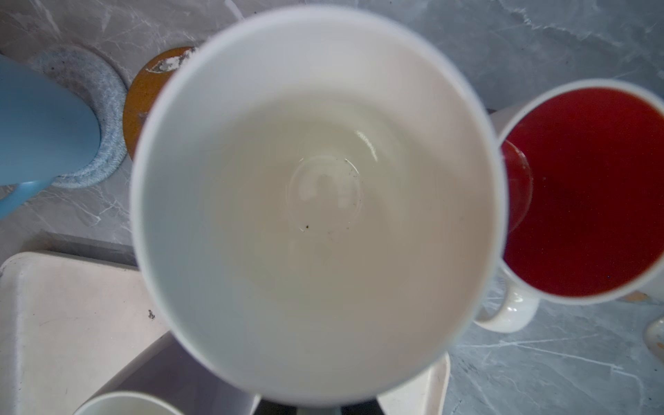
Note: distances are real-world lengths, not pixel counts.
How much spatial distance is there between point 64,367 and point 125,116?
0.729 ft

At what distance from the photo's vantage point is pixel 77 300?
0.206 metres

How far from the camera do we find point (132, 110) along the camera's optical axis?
0.602 feet

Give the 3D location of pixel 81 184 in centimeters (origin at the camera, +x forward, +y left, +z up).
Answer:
(19.6, 20.4, 1.2)

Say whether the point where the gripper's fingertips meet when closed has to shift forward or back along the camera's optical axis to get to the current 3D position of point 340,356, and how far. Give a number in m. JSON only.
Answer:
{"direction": "back", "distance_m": 0.029}

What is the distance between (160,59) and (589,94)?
25.5 cm

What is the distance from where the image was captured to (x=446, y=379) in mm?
182

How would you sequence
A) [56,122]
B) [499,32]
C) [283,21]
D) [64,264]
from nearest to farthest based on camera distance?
[283,21] < [56,122] < [499,32] < [64,264]

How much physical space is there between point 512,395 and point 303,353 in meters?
0.238

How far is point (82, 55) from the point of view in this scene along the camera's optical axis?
0.188m

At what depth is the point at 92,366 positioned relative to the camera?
21.1 cm

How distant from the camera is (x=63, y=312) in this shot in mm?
208

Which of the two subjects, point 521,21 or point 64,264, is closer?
point 521,21

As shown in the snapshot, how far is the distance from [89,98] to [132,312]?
0.172 m

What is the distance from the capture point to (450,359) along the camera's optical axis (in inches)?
7.73

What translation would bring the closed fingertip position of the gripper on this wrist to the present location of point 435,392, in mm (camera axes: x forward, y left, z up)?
(95, -92, -96)

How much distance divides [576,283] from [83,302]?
0.346m

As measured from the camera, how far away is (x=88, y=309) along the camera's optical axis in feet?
0.678

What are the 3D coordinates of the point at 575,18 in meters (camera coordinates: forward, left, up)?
(0.173, -0.188, 0.127)

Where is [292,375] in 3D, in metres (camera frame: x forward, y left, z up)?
(0.060, 0.008, -0.042)

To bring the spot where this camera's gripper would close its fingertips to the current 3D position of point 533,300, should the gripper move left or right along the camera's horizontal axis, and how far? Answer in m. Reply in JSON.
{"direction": "right", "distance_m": 0.100}

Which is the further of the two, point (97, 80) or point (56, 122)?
point (97, 80)

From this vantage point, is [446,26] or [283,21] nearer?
[283,21]

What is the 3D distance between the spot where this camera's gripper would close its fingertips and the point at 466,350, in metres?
0.171

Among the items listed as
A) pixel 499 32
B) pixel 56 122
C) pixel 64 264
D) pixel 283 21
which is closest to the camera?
pixel 283 21

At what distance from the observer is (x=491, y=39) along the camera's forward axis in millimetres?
177

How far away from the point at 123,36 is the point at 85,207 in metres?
0.140
